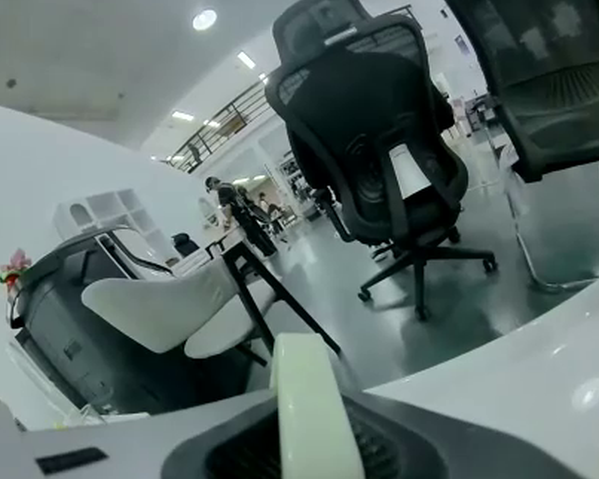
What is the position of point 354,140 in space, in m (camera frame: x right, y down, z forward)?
(0.171, -0.320, 0.693)

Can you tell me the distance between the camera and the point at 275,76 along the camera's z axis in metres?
0.598

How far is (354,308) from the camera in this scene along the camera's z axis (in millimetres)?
1142

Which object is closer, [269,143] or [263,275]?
[263,275]

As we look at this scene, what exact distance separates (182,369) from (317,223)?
11.297ft

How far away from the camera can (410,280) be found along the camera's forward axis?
1063mm

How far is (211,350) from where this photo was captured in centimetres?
62.5

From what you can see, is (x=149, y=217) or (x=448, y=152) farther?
(x=149, y=217)

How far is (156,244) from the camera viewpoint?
95.01 inches

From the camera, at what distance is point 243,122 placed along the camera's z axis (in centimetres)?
549.2

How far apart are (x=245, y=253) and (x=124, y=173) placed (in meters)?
3.002

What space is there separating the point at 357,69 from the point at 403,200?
417mm

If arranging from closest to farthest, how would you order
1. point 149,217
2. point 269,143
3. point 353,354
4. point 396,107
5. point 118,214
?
point 396,107 → point 353,354 → point 118,214 → point 149,217 → point 269,143

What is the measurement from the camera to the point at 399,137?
63.6 centimetres

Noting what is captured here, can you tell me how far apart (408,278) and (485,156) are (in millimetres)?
2377

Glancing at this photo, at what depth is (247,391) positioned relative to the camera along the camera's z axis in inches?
38.37

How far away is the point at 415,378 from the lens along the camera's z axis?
15.6 cm

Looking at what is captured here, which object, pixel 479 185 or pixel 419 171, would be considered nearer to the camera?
pixel 419 171

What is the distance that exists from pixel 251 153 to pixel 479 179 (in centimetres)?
499.8

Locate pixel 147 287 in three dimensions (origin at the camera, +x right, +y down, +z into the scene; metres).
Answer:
(-0.362, 0.104, 0.472)

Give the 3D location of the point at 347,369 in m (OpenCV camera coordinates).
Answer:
(0.191, 0.524, 0.797)

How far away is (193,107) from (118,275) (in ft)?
21.150

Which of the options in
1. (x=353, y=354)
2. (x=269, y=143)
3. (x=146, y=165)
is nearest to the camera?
(x=353, y=354)
